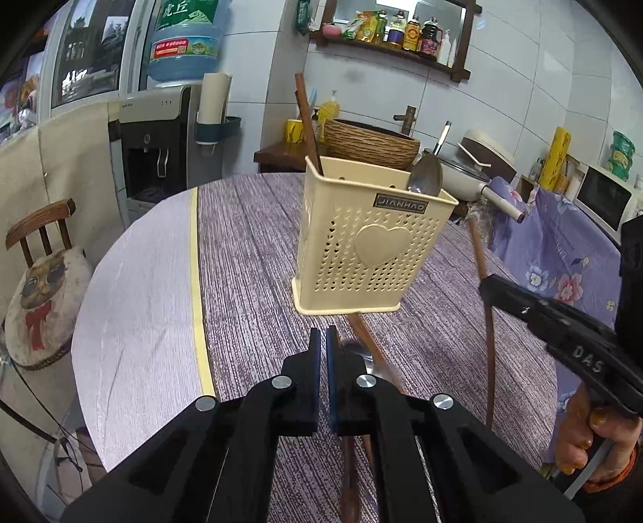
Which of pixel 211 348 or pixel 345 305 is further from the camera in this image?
pixel 345 305

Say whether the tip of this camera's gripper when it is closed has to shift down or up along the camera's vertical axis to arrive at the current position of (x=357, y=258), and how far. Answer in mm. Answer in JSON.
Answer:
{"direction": "up", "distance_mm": 46}

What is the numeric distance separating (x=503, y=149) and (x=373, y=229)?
3.658ft

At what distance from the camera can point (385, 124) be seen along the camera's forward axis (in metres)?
1.017

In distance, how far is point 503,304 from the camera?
0.412 feet

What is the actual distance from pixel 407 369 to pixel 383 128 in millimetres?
1055

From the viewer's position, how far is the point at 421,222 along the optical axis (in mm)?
211

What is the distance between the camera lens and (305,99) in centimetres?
18.1

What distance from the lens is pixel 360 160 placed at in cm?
78.6

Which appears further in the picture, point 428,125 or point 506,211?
point 428,125

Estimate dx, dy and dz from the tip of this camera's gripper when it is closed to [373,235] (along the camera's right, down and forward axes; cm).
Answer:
(4.5, -6.5, 8.1)

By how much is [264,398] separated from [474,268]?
1.568 ft

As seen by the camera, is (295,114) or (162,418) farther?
(295,114)

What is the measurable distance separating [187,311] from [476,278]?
18.37 inches

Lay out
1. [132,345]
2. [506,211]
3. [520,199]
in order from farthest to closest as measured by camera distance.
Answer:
1. [520,199]
2. [506,211]
3. [132,345]

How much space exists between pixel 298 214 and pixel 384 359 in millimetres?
301

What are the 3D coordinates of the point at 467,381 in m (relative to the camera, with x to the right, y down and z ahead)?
(0.166, 0.128, 0.226)

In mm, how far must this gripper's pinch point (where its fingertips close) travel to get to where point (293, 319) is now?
131

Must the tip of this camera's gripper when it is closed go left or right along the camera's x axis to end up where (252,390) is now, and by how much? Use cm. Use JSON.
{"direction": "left", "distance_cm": 2.3}

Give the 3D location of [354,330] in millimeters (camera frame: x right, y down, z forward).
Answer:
(35, 64, 260)

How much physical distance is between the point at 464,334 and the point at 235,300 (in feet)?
0.963

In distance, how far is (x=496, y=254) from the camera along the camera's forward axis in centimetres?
72.1

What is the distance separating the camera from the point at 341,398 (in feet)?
0.239

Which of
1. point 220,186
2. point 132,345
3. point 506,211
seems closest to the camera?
point 132,345

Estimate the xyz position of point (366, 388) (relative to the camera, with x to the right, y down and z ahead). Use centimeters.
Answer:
(1.5, 3.9, 7.4)

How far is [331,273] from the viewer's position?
0.238m

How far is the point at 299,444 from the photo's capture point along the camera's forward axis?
160 mm
